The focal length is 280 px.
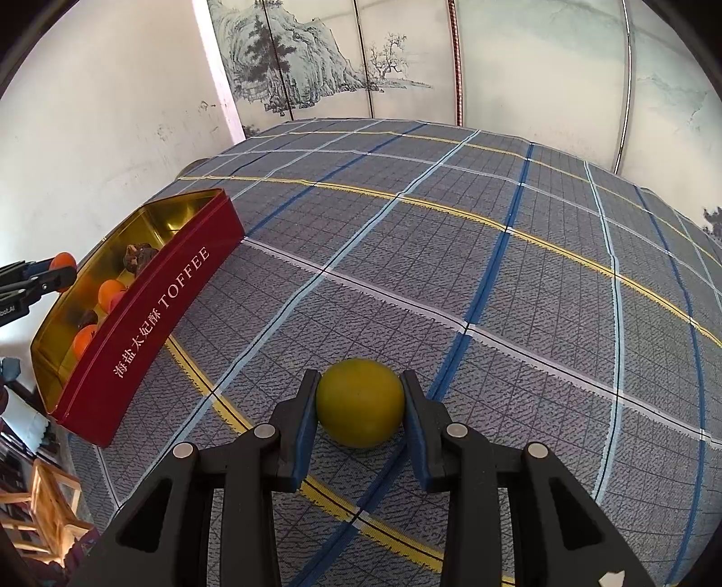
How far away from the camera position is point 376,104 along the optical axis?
921 mm

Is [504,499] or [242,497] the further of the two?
[504,499]

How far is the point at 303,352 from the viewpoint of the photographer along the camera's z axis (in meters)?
0.150

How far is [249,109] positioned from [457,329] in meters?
1.803

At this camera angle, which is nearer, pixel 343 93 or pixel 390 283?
pixel 390 283

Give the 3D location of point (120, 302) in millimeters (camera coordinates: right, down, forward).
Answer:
(-153, -3, 130)

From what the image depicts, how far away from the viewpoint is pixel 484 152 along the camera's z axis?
319 mm

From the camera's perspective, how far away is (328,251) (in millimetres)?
206

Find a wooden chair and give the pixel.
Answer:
(49, 510)

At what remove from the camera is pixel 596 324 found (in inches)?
5.09

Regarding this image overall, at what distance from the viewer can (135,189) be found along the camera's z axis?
1116 millimetres

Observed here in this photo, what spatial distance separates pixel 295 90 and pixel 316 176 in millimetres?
1217

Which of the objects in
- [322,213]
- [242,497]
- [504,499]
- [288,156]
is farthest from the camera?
[288,156]

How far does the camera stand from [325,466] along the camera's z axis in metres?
0.108

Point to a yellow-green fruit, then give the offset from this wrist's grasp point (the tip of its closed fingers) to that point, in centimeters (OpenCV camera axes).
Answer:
(359, 408), offset (-0.1, -0.1, -3.7)

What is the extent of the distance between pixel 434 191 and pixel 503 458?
244mm

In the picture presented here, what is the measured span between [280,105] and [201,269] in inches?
57.61

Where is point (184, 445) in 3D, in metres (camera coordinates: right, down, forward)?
(-0.051, 0.041, 0.062)

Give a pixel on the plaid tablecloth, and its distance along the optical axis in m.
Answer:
(496,270), 0.170 m

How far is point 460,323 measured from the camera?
5.81 inches
